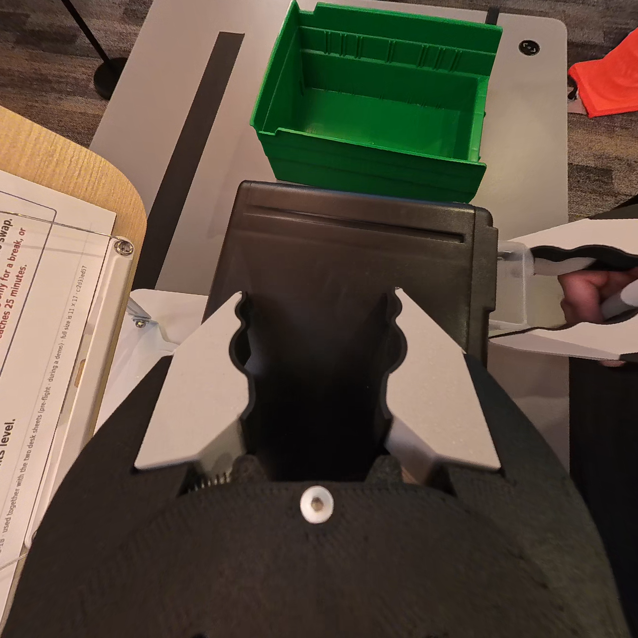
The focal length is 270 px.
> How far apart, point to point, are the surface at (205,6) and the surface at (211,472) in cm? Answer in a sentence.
The real-world distance between the surface at (205,6) and the surface at (211,472) is approximately 78.3 centimetres.
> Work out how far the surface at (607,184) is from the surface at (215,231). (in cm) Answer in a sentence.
Measured in 3D, the distance from the surface at (607,184) to the surface at (215,231) is 166.8 centimetres.
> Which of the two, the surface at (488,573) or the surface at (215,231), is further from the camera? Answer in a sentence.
Between the surface at (488,573) and the surface at (215,231), the one lying at greater depth is the surface at (215,231).
